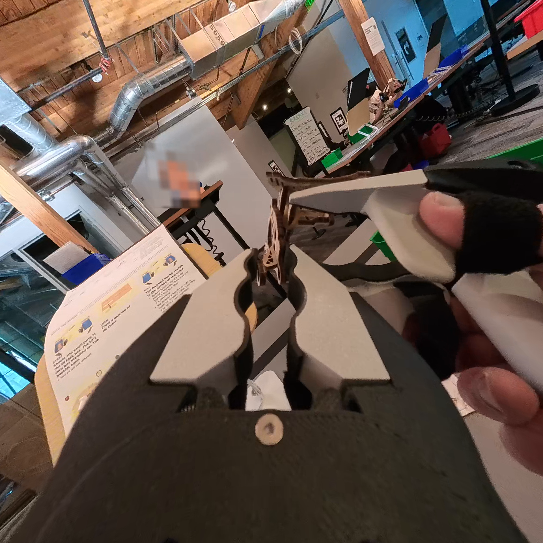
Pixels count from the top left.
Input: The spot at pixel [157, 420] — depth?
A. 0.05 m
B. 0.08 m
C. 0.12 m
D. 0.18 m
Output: A
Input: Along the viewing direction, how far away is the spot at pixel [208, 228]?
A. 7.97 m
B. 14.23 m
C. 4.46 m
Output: C
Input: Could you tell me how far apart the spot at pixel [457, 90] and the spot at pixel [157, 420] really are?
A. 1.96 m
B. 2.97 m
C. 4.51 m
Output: C
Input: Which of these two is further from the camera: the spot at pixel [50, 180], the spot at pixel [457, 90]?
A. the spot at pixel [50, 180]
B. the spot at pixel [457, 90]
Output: B
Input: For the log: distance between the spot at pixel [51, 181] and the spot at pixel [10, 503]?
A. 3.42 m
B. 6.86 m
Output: A
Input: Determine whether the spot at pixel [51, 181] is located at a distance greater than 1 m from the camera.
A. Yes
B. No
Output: A
